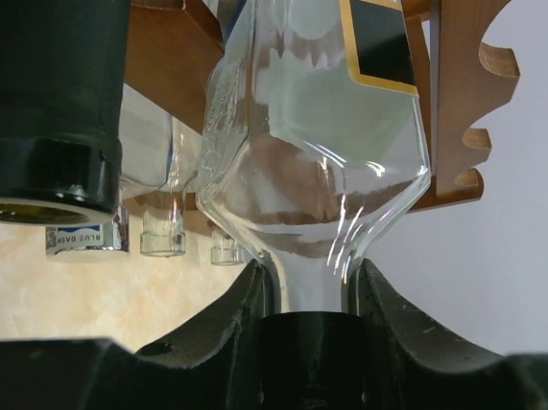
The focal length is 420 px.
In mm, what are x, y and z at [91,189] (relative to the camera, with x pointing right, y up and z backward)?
(-33, 3, -80)

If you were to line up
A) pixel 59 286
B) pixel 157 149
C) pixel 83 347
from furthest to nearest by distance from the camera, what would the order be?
1. pixel 59 286
2. pixel 157 149
3. pixel 83 347

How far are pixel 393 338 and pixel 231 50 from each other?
10.4cm

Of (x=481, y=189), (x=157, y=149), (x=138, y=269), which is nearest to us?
(x=157, y=149)

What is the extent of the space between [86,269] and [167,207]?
6.5cm

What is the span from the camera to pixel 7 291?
0.732 feet

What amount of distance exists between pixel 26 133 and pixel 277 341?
7.3 centimetres

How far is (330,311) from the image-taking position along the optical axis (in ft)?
0.360

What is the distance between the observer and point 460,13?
0.437 ft

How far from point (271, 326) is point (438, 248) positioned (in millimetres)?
439

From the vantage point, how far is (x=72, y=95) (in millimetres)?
79

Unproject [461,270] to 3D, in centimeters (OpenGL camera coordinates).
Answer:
(23.3, -8.2, -49.3)

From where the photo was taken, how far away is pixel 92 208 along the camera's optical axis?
0.263ft

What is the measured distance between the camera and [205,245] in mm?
420

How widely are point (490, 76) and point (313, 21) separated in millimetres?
93

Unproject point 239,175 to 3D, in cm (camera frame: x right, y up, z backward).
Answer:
(-1.0, 0.9, -12.4)

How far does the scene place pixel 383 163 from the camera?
121 millimetres

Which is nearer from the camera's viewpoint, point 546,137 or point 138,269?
point 138,269

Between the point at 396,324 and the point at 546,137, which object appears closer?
the point at 396,324

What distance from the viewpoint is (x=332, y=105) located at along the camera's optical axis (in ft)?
0.409

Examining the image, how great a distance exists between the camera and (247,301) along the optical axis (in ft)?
0.335

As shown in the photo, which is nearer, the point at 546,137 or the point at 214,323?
the point at 214,323

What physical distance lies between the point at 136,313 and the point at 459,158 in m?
0.254
